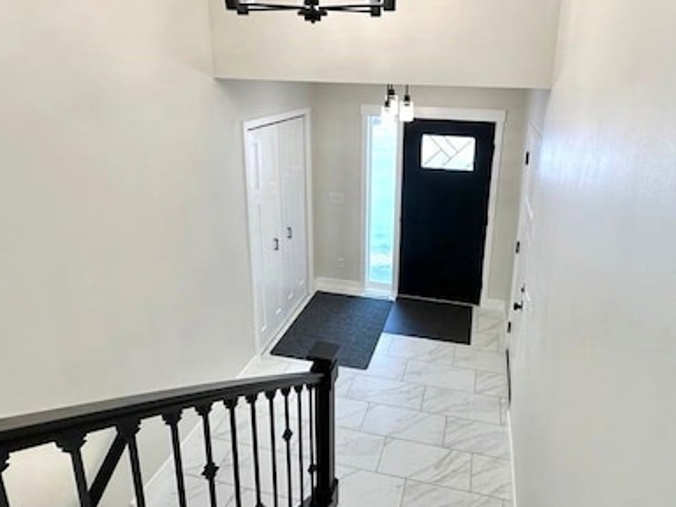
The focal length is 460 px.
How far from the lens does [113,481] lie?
276 centimetres

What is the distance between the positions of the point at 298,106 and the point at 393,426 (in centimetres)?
300

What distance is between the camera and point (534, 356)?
249 centimetres

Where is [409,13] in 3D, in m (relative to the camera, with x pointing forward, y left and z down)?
(2.62, -0.44, -1.48)

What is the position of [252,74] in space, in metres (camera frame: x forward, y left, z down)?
(3.09, 0.57, -1.24)

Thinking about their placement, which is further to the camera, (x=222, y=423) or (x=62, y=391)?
(x=222, y=423)

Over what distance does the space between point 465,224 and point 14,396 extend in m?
3.97

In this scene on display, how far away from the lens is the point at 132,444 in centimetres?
107

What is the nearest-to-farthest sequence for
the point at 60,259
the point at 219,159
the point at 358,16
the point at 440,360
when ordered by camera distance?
the point at 60,259
the point at 358,16
the point at 219,159
the point at 440,360

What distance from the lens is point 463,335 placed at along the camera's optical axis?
470 cm

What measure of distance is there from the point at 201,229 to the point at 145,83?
1066 millimetres

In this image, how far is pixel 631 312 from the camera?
1001 millimetres

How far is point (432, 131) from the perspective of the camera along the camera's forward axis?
461 centimetres

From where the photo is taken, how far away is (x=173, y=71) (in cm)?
274

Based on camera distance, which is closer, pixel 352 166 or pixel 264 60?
pixel 264 60

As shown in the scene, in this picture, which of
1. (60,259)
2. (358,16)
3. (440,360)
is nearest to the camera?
(60,259)

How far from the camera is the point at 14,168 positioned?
1.93 m

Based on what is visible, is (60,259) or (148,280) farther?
(148,280)

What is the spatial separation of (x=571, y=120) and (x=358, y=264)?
3728 mm

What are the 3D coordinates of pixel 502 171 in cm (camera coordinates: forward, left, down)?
(451, -171, -86)

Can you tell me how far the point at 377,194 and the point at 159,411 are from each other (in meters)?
4.20

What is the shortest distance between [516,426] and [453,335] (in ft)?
5.42

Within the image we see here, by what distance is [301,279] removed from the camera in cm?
532
